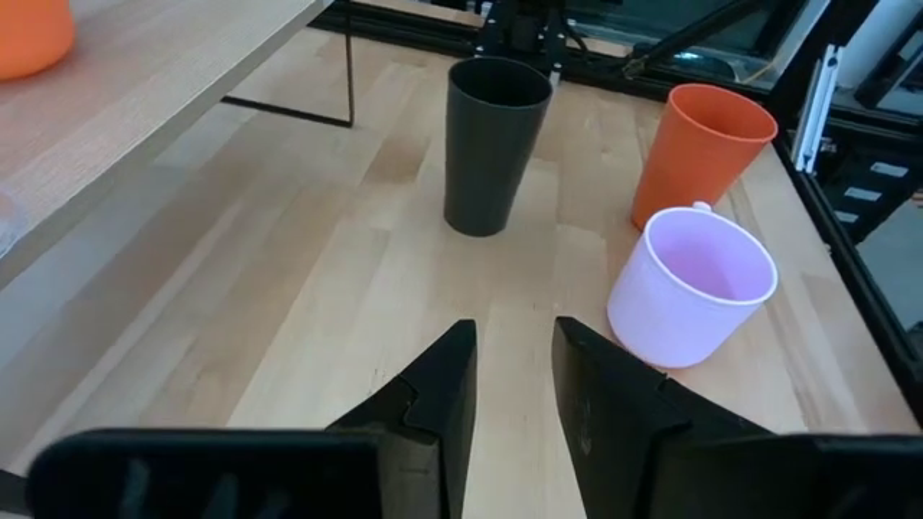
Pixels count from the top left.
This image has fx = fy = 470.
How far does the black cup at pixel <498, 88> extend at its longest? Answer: Approx. 5.6 inches.
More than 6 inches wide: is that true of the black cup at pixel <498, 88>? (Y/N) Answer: N.
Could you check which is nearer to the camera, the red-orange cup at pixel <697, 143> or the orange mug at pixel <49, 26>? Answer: The orange mug.
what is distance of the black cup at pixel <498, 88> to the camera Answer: Approx. 14.7 inches.
